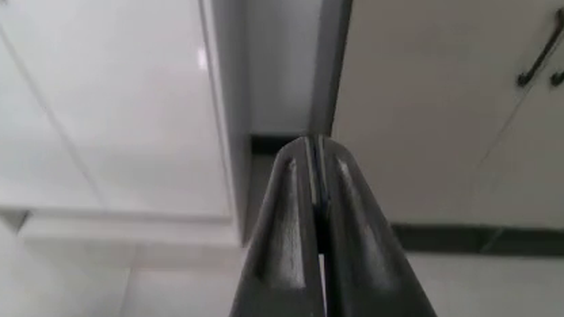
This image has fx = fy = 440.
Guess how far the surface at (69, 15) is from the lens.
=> 607 millimetres.
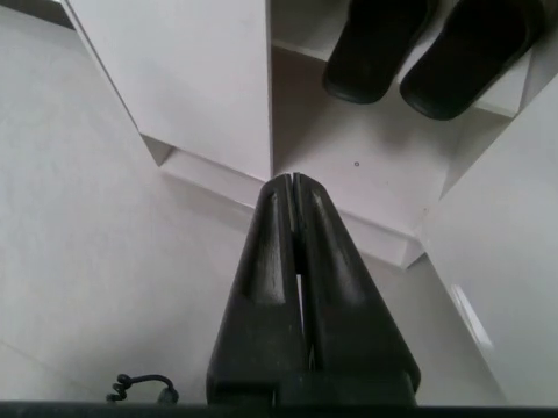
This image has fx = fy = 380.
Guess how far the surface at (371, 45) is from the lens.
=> 477 millimetres.
